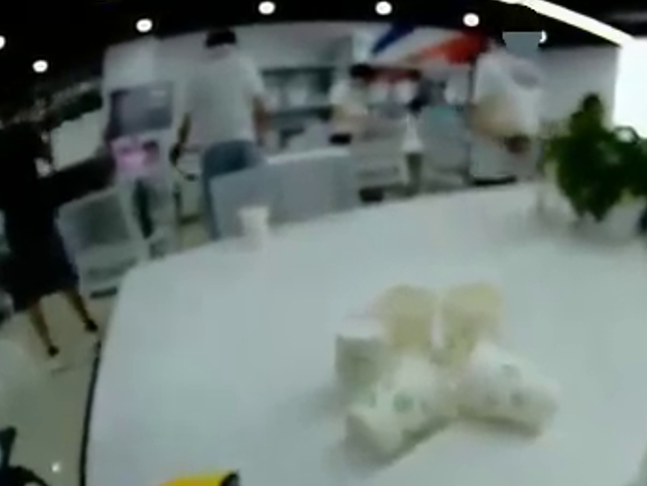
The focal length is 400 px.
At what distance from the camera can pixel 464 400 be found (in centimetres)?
33.4

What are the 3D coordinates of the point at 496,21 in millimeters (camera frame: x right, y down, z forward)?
(2351, -3620, 5227)

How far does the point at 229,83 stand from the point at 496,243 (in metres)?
2.03

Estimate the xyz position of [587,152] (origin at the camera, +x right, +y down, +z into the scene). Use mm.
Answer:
(547, -218, 712)

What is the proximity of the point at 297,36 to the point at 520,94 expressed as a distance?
4059mm

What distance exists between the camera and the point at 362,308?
2.003 feet

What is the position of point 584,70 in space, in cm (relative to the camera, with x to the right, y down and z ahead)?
(362.0, -282.6, 472.5)

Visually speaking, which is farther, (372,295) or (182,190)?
(182,190)

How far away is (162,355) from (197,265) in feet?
1.31

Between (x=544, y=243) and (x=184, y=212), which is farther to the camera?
(x=184, y=212)

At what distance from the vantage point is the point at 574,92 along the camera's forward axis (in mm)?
4959

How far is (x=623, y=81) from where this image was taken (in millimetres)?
4168

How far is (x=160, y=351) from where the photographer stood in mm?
577

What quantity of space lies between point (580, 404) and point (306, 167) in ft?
3.36

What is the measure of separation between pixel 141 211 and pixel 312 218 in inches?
83.94

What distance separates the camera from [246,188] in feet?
3.78

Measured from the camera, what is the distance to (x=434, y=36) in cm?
519.1

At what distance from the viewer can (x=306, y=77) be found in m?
4.94

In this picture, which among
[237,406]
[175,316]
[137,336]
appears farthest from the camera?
[175,316]

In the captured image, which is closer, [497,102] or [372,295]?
[372,295]

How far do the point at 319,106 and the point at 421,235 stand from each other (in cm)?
451.1

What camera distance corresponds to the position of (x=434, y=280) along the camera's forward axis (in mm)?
670

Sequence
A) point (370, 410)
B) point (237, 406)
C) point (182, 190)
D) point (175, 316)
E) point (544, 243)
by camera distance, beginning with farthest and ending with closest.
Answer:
point (182, 190) > point (544, 243) > point (175, 316) > point (237, 406) > point (370, 410)
